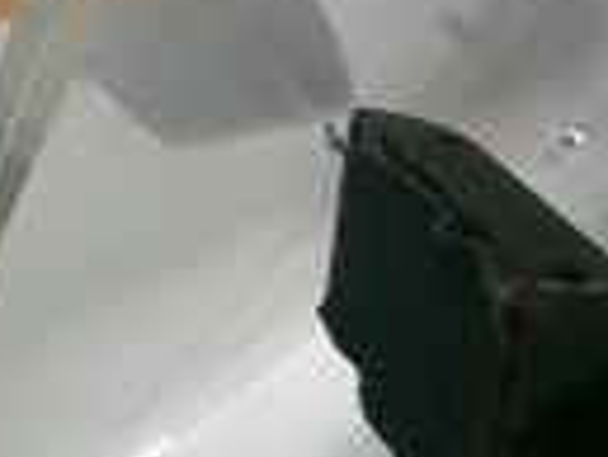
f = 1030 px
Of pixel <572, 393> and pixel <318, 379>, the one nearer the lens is pixel <572, 393>.
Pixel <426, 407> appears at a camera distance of 93 millimeters.
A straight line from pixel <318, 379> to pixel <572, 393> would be 216 millimeters long.
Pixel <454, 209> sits 91 millimeters from the camera.
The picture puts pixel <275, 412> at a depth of 284 millimeters.
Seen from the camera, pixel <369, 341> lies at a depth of 102 millimeters.
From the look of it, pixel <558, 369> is 82 millimeters from the camera.
